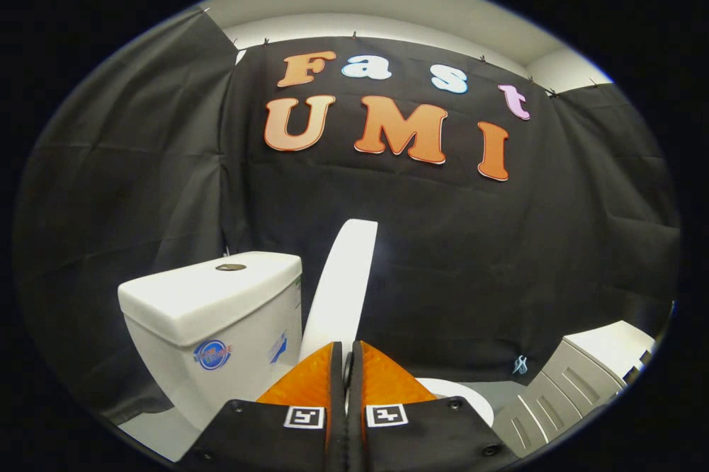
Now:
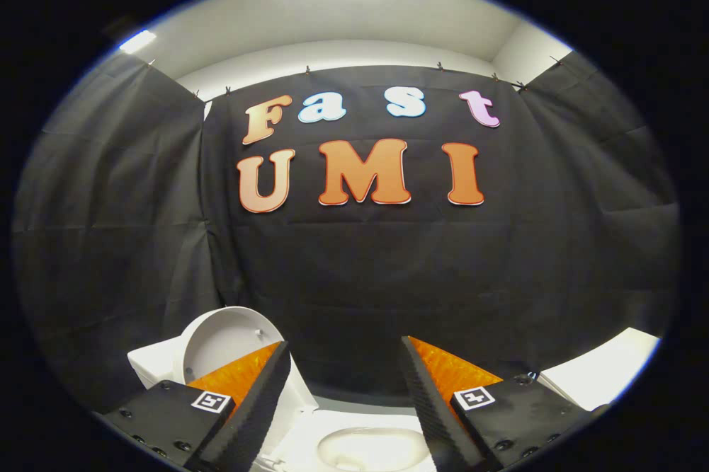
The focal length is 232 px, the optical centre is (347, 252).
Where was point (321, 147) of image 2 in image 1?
[364, 99]
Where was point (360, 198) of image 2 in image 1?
[396, 151]
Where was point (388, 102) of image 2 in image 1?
[433, 75]
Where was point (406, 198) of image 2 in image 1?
[441, 160]
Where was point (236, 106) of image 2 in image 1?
[273, 55]
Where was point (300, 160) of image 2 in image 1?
[339, 108]
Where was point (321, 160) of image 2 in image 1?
[362, 111]
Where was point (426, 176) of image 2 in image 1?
[461, 145]
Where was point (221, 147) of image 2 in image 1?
[249, 89]
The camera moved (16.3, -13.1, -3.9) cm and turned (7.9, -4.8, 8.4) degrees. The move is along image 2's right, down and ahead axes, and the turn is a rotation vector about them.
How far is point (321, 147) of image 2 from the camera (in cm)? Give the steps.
Match in image 1: (364, 99)
Lens distortion: too large to triangulate
Depth by eye ~ 102.2 cm
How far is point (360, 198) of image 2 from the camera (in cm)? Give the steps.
Match in image 1: (396, 151)
Lens distortion: too large to triangulate
Depth by eye ~ 99.2 cm
